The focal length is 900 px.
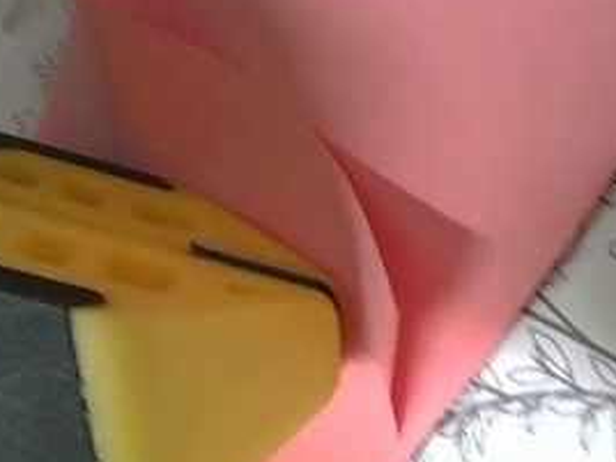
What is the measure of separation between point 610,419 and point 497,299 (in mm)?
19

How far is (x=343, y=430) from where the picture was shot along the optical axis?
0.449 ft

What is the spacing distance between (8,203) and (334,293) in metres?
0.047

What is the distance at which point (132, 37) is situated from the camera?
15.0 centimetres

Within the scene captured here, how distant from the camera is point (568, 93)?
0.102 metres

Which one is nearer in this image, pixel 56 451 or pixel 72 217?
pixel 56 451

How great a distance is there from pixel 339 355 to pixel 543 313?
0.092 ft

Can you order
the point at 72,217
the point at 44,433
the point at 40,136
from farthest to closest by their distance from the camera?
the point at 40,136 > the point at 72,217 > the point at 44,433

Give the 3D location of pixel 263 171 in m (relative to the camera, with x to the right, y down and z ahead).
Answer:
(-0.007, -0.009, 0.134)

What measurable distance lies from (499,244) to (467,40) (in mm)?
25

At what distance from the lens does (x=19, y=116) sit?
185 mm

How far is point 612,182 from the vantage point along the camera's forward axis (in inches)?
4.01

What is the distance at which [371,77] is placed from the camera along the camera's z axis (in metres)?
0.119

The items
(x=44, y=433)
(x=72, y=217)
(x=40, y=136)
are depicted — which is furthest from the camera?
(x=40, y=136)

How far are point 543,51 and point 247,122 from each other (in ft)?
0.158

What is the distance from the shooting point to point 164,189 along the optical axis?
143mm

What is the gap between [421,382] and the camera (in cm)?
12.6

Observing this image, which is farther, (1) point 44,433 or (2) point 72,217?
(2) point 72,217

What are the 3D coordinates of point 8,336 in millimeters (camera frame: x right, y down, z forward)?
(-34, 12, 99)

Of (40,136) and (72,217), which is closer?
(72,217)

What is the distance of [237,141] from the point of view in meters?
0.137

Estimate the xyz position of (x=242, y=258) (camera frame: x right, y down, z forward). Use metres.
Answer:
(-0.009, 0.004, 0.125)

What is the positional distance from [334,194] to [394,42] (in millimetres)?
23
